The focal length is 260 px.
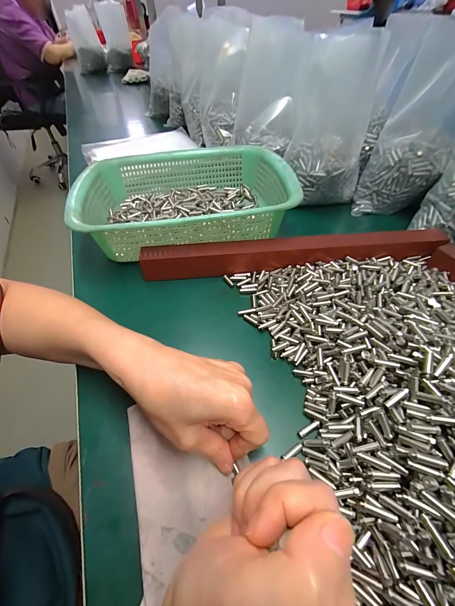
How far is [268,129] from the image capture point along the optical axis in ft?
1.61

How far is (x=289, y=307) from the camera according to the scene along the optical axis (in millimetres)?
295

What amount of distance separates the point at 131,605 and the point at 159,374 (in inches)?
5.43

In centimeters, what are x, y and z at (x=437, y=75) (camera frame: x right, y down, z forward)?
(26.1, -28.3, 31.9)

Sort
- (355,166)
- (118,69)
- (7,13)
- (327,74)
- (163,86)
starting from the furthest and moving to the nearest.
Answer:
(7,13) → (118,69) → (163,86) → (355,166) → (327,74)

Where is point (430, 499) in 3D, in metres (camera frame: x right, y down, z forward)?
(0.121, 0.118, 0.154)

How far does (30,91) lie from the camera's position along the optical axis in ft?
5.40

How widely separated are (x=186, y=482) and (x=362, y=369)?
0.17 metres

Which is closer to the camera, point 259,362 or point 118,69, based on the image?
point 259,362

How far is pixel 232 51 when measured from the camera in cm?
53.4

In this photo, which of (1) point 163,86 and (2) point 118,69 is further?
(2) point 118,69

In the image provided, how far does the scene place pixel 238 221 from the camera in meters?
0.32

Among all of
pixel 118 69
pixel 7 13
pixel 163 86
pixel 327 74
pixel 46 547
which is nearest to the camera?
pixel 46 547

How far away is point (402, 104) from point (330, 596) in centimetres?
53.6

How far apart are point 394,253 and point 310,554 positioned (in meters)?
0.36

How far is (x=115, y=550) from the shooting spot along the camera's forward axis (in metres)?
0.17

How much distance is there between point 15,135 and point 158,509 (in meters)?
2.76

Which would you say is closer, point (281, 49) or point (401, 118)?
point (401, 118)

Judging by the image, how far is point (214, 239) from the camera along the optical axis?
0.34 meters

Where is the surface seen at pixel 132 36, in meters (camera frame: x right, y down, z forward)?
(-0.546, -1.526, 1.473)

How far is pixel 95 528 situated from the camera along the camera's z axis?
180mm

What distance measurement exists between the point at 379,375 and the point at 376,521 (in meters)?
0.10

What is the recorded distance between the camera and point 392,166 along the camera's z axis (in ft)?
1.28
